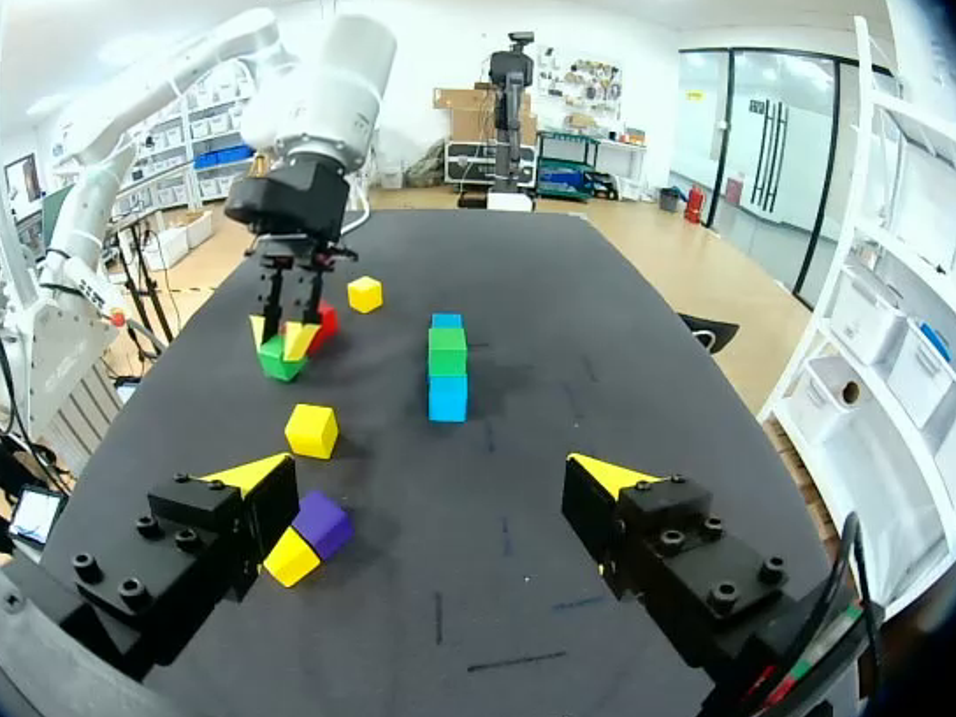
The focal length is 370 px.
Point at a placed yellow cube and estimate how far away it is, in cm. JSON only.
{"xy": [294, 557], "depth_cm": 17.3}
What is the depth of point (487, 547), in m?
0.212
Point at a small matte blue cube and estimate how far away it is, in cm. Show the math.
Pixel: (445, 391)
Edge pixels: (448, 376), (448, 420)
Span in the image = 420 - 376 = 44 px
True span ≈ 3.7 cm
Depth = focal length × true span / span in the image = 370 × 3.7 / 44 = 31.1 cm
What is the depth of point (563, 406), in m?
0.320
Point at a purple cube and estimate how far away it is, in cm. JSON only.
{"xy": [324, 526], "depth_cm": 19.2}
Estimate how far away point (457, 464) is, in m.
0.270
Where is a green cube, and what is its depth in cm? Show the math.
Pixel: (445, 341)
Edge pixels: (448, 329), (448, 375)
Span in the image = 375 - 329 = 46 px
True span ≈ 3.8 cm
Depth = focal length × true span / span in the image = 370 × 3.8 / 46 = 30.6 cm
